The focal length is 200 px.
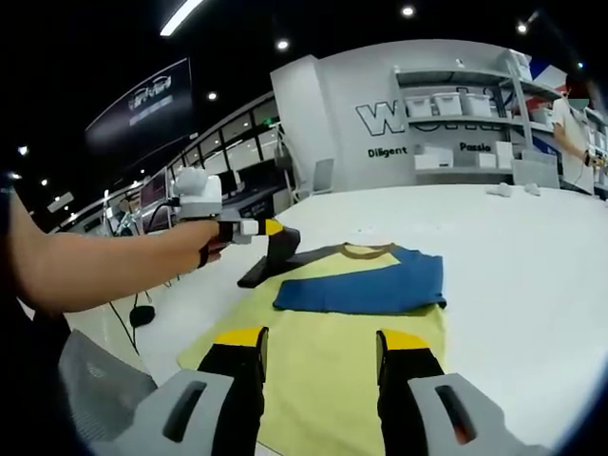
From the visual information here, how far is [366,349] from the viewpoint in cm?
21.7

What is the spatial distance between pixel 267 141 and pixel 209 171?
2.082 m

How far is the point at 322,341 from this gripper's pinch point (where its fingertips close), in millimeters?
144

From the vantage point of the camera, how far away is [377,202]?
80.3 centimetres

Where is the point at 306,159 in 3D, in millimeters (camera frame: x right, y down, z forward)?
(-129, -1078, 2582)

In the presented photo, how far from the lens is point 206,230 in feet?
0.788

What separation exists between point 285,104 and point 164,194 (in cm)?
250.3

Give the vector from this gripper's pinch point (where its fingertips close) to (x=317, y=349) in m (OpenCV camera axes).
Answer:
(-0.009, 0.090, 0.107)

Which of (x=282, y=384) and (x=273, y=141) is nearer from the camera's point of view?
(x=282, y=384)

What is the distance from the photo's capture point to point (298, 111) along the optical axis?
232.7cm

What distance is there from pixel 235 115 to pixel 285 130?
1914 mm

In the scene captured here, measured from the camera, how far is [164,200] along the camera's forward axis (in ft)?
1.777

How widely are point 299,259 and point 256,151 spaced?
3.841 meters

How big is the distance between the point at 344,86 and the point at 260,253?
8.853 feet

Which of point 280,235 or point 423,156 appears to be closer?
point 280,235

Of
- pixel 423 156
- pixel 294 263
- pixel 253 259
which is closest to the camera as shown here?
pixel 294 263

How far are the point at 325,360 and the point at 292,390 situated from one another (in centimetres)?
5.8

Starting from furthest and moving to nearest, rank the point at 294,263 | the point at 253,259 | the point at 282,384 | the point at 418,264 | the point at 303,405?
the point at 253,259
the point at 294,263
the point at 418,264
the point at 282,384
the point at 303,405

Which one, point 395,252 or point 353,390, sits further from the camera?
point 395,252

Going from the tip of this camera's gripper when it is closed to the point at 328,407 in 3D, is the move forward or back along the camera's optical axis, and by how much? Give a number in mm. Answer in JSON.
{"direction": "forward", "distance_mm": 27}

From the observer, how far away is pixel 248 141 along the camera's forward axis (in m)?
3.642

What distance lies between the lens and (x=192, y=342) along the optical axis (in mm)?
273

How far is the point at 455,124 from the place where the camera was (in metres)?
1.794

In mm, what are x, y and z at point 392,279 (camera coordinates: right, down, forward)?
(132, 71, 323)

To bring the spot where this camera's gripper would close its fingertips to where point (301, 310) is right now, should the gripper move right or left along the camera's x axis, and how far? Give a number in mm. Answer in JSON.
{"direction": "left", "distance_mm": 35}

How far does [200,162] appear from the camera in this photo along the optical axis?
14.732 feet

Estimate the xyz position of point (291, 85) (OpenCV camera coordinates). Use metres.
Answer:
(-0.343, -2.134, 2.179)
